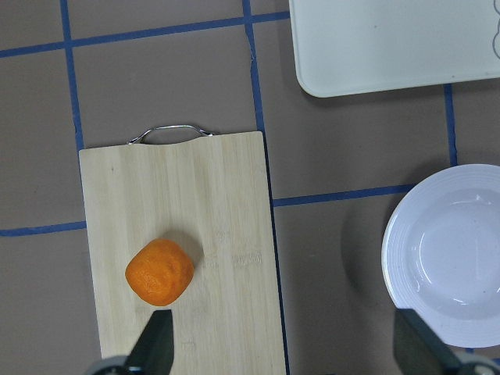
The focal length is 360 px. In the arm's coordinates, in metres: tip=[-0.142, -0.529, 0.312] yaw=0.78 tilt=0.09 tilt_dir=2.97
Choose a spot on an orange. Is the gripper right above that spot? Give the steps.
Orange: at (159, 270)
Where the gripper would land: (274, 224)
Error right in the image: about -0.130 m
Error up in the image: about -0.043 m
Image right, in the arm's axes = (cos(yaw), sin(yaw)) = (cos(0.78), sin(0.78)) = (0.711, 0.703)
Image up, in the arm's axes = (-sin(yaw), cos(yaw)) = (-0.703, 0.711)
Move = error right * image right + error up * image up = -0.130 * (0.711, 0.703) + (-0.043) * (-0.703, 0.711) = (-0.062, -0.122) m
Goal = tip + move = (-0.142, -0.529) + (-0.062, -0.122) = (-0.204, -0.651) m
Distance to move = sqrt((-0.062)^2 + (-0.122)^2) = 0.137 m
Lined up (within 0.02 m)? 0.137 >= 0.02, so no
